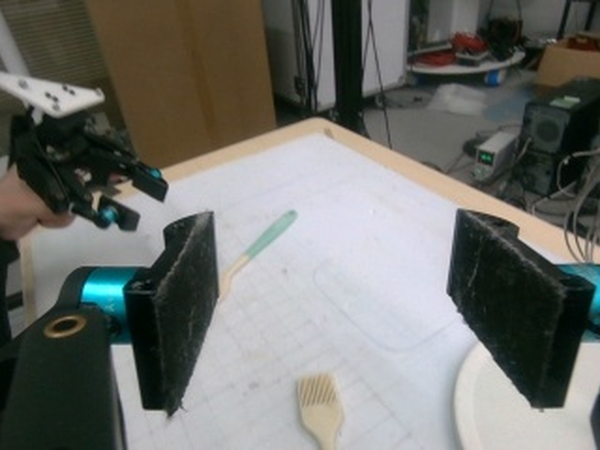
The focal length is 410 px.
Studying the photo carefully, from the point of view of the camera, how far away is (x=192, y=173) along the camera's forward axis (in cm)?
71.8

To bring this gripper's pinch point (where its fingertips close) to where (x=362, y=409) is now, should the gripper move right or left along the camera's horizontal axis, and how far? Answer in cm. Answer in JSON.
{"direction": "right", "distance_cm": 4.3}

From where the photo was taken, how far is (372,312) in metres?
0.40

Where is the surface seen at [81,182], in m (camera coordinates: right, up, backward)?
(-0.202, 0.039, -0.372)

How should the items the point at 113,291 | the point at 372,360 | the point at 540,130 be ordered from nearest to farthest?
the point at 113,291, the point at 372,360, the point at 540,130

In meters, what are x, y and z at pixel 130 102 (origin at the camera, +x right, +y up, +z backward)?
(-0.758, 0.549, -1.801)

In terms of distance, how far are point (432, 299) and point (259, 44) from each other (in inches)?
72.36

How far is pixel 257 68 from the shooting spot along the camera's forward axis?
200.4 centimetres

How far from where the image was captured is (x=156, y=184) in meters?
0.42

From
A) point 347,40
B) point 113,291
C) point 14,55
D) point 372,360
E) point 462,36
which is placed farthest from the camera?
point 462,36

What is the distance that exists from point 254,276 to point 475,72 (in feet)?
9.01

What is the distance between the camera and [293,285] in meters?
0.44

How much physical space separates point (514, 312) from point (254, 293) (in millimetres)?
376

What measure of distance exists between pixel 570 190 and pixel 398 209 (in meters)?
1.39

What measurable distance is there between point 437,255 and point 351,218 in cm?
12.3

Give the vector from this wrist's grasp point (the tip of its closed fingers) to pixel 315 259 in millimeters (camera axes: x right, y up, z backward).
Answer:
(11, -34, -363)

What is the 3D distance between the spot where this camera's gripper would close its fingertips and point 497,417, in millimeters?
267

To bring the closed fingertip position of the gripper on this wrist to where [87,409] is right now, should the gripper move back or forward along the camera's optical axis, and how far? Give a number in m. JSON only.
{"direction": "back", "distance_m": 0.064}

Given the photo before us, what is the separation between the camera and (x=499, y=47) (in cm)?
277.4

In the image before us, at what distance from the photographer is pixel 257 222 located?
0.55 metres

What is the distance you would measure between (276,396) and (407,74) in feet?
9.06

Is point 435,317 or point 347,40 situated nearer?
point 435,317

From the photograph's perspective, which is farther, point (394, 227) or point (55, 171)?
point (394, 227)

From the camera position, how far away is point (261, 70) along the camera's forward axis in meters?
2.02

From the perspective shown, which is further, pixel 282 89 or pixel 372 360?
pixel 282 89

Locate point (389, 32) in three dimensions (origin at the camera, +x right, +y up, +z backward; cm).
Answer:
(52.0, 112.6, -238.3)

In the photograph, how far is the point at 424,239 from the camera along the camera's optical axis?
1.597 ft
